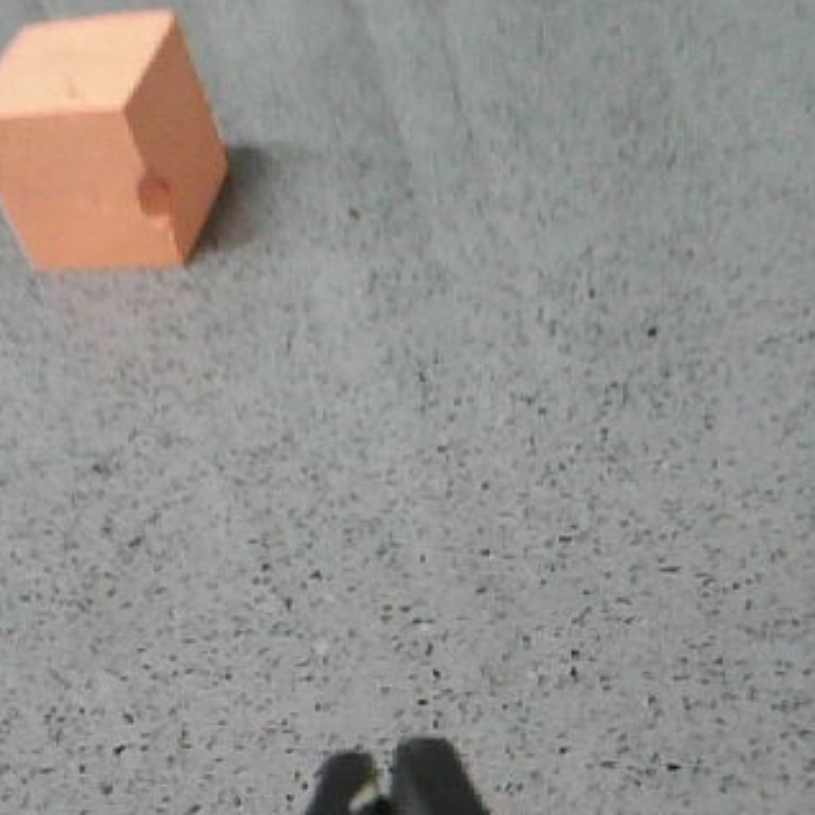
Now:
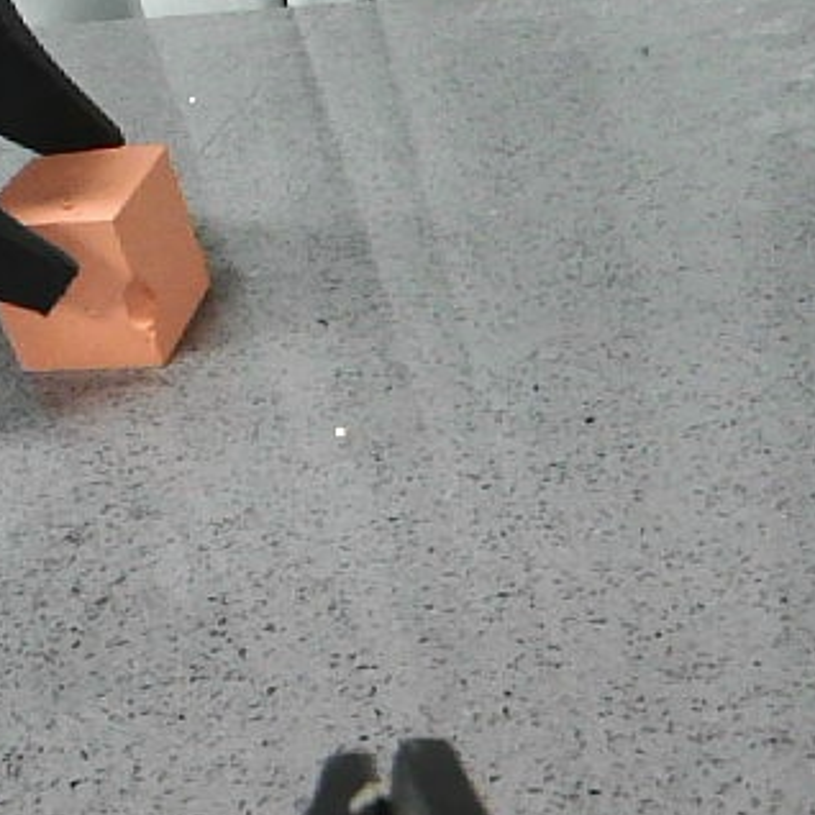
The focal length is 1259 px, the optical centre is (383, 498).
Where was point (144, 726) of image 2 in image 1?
[189, 686]
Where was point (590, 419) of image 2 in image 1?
[653, 330]
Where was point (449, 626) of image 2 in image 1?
[509, 574]
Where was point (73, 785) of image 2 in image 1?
[118, 752]
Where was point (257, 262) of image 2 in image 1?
[278, 140]
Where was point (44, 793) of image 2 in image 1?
[89, 760]
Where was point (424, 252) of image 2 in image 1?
[461, 127]
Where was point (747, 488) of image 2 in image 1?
out of view
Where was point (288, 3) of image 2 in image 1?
out of view
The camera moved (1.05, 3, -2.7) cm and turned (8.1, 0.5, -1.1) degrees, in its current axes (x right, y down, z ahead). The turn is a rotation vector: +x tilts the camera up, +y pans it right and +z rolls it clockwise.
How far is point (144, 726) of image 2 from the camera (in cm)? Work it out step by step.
In image 1: (189, 686)
Lens distortion: small
With the camera's turn undone = (189, 686) rotated by (-8.1, -0.5, 1.1) degrees = (166, 869)
Shift in y = 869 − 726 = 143 px
Pixels from centre = 869 − 498 = 371 px
Depth = (focal length × move down − pixels from centre × move ahead) / shift = (1259 × 3 − 371 × (-2.7)) / 143 = (3777 − (-1001.7)) / 143 = 4778.7 / 143 = 33.4 cm
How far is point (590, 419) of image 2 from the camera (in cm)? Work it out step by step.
In image 1: (653, 330)
Lens distortion: small
With the camera's turn undone = (653, 330) rotated by (-8.1, -0.5, 1.1) degrees = (641, 514)
Shift in y = 514 − 419 = 95 px
Pixels from centre = 514 − 498 = 16 px
Depth = (focal length × move down − pixels from centre × move ahead) / shift = (1259 × 3 − 16 × (-2.7)) / 95 = (3777 − (-43.2)) / 95 = 3820.2 / 95 = 40.2 cm
